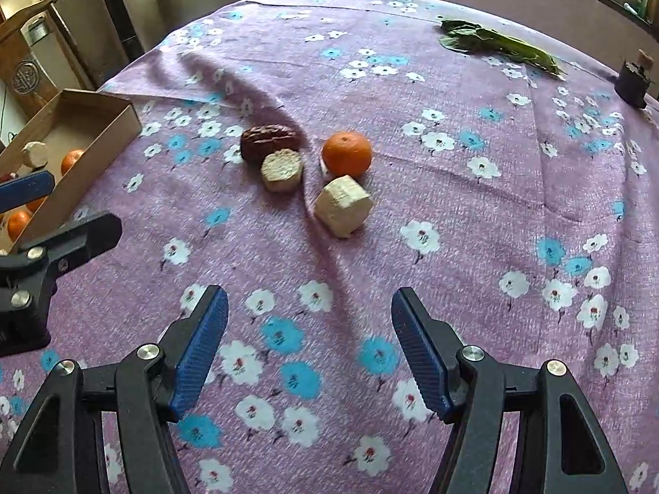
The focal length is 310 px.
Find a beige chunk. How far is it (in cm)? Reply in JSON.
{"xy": [344, 204], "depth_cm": 16.6}
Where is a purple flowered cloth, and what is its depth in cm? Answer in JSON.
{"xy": [542, 211], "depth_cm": 17.7}
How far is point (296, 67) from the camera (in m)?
0.32
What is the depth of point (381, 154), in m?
0.23
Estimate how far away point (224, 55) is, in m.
0.37
